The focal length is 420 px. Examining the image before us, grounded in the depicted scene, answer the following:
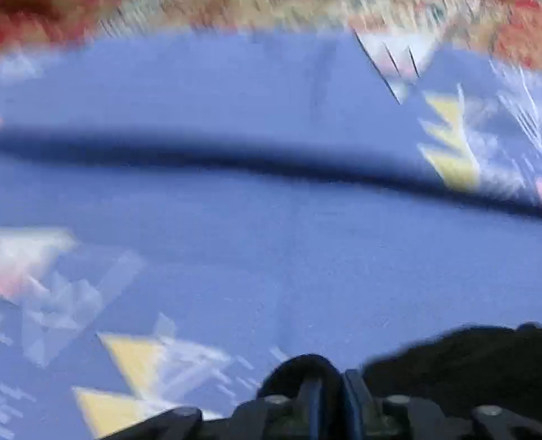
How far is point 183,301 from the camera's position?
0.250 m

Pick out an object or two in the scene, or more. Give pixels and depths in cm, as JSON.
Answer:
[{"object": "blue patterned bedsheet", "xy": [271, 246], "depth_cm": 29.4}, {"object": "blue sheet", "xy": [383, 167], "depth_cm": 36.0}]

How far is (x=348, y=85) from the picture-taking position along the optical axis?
1.305ft

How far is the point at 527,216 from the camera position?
0.335m

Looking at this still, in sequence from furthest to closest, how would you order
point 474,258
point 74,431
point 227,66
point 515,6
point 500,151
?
point 515,6 > point 227,66 > point 500,151 > point 474,258 > point 74,431

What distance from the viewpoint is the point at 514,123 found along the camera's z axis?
0.380 meters

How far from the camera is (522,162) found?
35.5 centimetres

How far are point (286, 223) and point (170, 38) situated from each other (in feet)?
1.000

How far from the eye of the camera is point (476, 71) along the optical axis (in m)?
0.408

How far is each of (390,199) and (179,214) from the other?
0.566ft

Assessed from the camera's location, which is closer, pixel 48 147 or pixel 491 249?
pixel 491 249

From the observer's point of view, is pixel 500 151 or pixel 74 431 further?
pixel 500 151

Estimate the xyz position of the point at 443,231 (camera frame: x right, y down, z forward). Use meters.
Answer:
(0.136, 0.006, 0.313)

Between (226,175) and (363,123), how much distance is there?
0.435ft

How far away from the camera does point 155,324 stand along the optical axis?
0.235 metres

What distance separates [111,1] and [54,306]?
52.8 centimetres

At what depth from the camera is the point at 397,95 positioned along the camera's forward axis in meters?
0.393

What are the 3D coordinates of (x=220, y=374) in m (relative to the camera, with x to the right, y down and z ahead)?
(-0.028, 0.079, 0.209)
